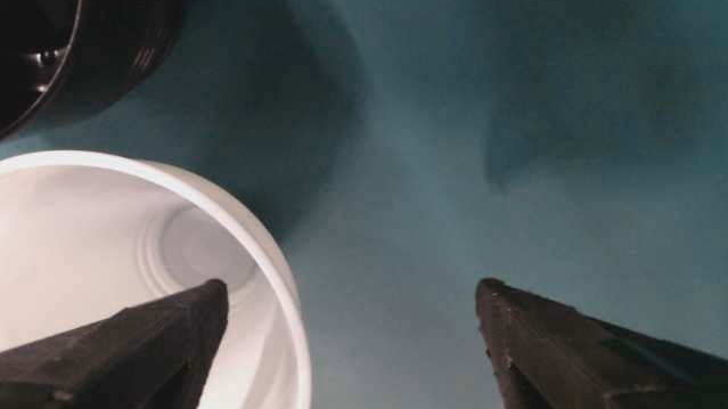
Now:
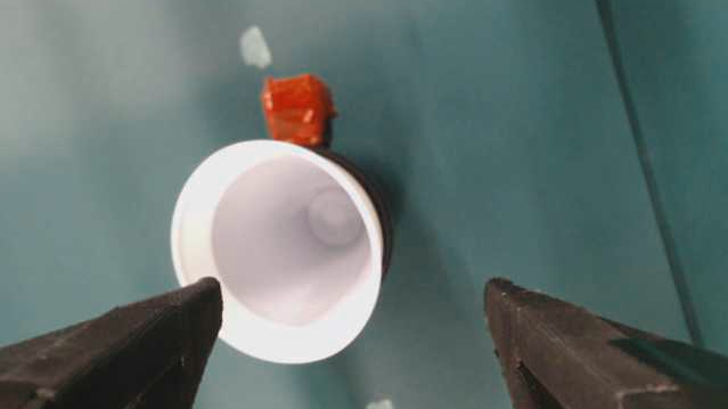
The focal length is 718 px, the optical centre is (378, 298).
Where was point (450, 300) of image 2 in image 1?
[324, 72]
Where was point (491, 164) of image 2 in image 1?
out of view
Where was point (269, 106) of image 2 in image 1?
out of view
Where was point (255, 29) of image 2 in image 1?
out of view
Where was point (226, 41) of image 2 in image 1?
out of view
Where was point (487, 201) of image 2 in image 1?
out of view
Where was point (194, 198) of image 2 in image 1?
out of view
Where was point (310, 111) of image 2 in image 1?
out of view
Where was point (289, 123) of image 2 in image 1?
out of view
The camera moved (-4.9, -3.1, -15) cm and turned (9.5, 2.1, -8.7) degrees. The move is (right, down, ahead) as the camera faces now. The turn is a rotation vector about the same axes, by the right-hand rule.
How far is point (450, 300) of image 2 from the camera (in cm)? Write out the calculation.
Match in image 1: (324, 72)
Lens distortion: small
Corrected for the turn = (324, 72) rotated by (-9.5, -2.1, 8.7) degrees = (325, 189)
Disparity in x = 325 − 450 = -125 px
Pixels from centre = 325 − 378 = -53 px
Depth = (focal length × move right − pixels from centre × move ahead) / disparity = (718 × (-4.9) − (-53) × (-15)) / (-125) = (-3518.2 − 795) / (-125) = -4313.2 / (-125) = 34.5 cm
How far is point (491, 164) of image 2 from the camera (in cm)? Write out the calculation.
Match in image 1: out of view, so can't triangulate
Estimated depth ≈ 33.3 cm
